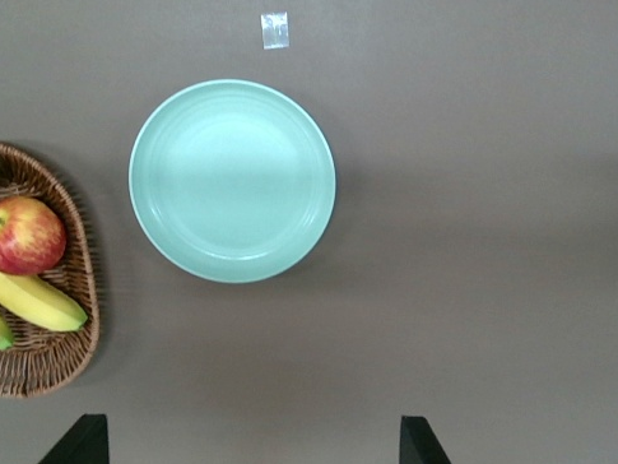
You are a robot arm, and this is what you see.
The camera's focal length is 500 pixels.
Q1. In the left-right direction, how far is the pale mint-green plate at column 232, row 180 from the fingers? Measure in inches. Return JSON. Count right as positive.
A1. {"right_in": -1.7}

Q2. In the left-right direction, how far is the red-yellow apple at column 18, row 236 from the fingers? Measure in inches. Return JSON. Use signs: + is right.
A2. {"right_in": -9.0}

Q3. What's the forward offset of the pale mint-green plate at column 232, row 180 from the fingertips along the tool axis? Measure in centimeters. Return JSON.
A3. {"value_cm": 33.6}

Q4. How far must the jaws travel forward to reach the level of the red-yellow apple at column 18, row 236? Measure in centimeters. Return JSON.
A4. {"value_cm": 27.4}

